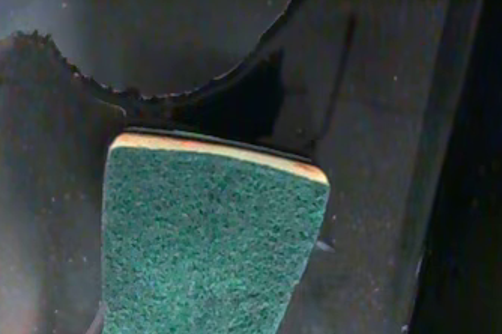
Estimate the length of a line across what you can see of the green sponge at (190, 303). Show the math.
Physical size ≈ 4.7 cm
Edge pixels: (104, 288), (280, 320)
Size in pixels = √((280 - 104)² + (320 - 288)²) = 179 px
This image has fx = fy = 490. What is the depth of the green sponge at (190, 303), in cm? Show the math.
Distance = focal length · physical size / size in pixels = 490 · 4.7 / 179 = 12.9 cm
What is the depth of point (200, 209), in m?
0.12
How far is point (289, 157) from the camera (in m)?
0.15
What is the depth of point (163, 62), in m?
0.14
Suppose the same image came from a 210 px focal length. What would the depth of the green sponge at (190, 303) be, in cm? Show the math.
Distance = focal length · physical size / size in pixels = 210 · 4.7 / 179 = 5.5 cm
